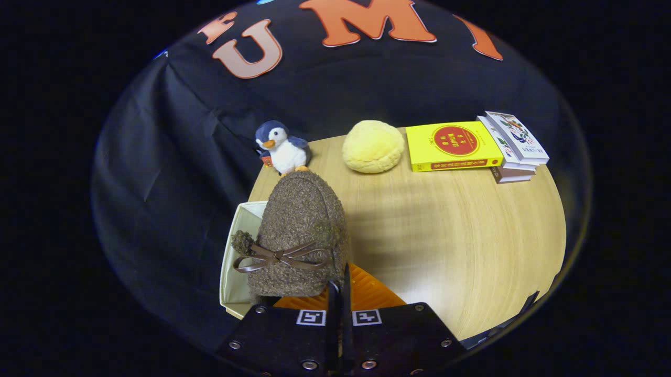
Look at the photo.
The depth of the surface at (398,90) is 463mm.
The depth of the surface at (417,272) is 301mm.
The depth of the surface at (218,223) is 732mm.
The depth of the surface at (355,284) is 103mm.
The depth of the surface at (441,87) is 393mm.
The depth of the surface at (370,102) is 540mm.
